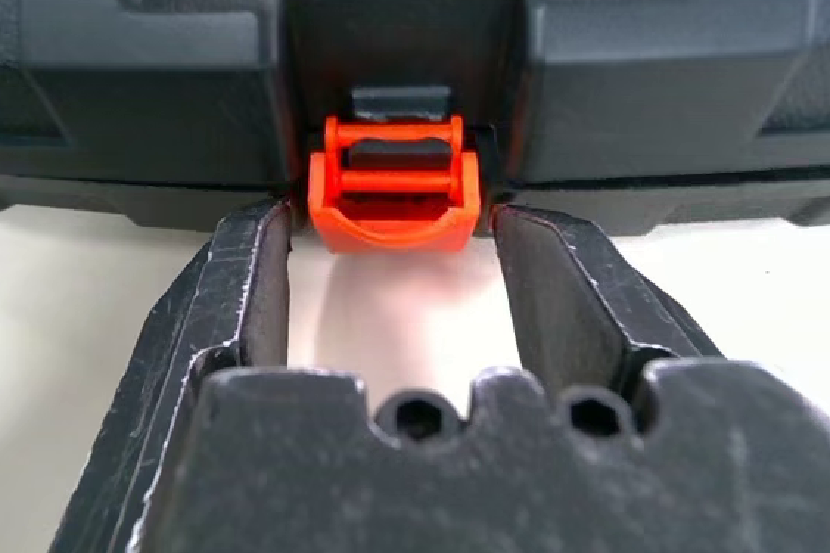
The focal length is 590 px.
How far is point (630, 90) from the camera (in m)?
0.078
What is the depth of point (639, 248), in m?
0.119
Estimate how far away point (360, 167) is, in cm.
9.5
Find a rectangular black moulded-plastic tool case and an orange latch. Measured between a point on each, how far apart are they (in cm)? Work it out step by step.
Rectangular black moulded-plastic tool case: at (120, 39), depth ≈ 8.1 cm
Orange latch: at (401, 205), depth ≈ 10.1 cm
Offset across the image ≈ 4.7 cm
Depth offset = 10.1 - 8.1 = 2.0 cm
Total distance = √(offset across the image² + depth offset²) = √(4.7² + 2.0²) = 5.1 cm
